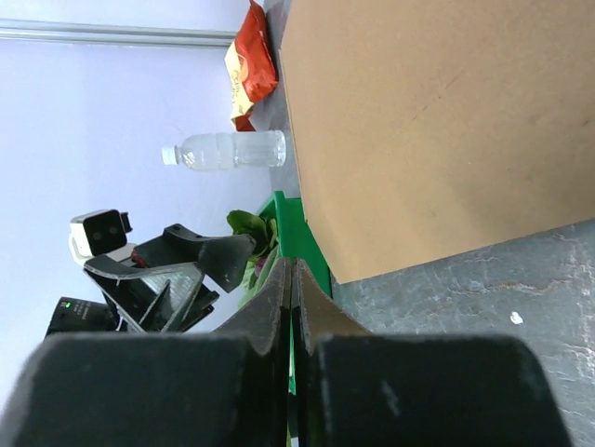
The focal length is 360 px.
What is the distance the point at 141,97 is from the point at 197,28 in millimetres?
207

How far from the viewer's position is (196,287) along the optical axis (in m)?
0.280

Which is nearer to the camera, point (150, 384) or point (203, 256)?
point (150, 384)

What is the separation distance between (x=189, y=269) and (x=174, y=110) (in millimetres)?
679

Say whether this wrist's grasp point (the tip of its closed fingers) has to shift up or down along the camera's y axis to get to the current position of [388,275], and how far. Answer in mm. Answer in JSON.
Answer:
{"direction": "down", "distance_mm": 25}

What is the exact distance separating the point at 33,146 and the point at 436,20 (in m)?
0.898

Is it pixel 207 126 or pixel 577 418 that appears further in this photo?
pixel 207 126

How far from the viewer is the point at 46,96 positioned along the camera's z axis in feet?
2.598

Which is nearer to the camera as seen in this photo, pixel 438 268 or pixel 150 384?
pixel 150 384

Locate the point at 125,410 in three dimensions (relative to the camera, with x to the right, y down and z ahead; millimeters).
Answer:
(-14, 16, 30)

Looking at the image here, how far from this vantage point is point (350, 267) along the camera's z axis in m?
0.243

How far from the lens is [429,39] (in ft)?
0.456

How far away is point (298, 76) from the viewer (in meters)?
0.304

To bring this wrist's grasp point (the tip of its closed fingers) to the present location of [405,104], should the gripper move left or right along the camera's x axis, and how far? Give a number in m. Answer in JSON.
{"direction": "right", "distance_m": 0.049}

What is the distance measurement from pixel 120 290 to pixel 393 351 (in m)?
0.327

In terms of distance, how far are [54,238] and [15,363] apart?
0.846ft

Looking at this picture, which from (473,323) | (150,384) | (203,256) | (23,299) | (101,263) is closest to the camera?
(150,384)

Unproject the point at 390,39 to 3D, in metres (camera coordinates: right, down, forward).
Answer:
(0.043, -0.083, 0.163)

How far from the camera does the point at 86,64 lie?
0.818 m

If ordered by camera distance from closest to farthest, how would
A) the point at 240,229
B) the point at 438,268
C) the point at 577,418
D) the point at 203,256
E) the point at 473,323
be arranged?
the point at 577,418, the point at 473,323, the point at 438,268, the point at 203,256, the point at 240,229

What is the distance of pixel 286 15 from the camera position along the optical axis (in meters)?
0.565

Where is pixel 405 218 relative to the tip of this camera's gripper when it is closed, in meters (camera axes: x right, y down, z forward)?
(0.053, -0.021, 0.017)

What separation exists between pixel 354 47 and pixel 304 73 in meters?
0.097

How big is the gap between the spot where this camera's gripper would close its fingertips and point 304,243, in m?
0.296

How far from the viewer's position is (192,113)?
86.2 cm

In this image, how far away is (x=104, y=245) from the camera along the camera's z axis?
1.200 feet

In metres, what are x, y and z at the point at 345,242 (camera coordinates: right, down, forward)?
(0.033, 0.012, 0.245)
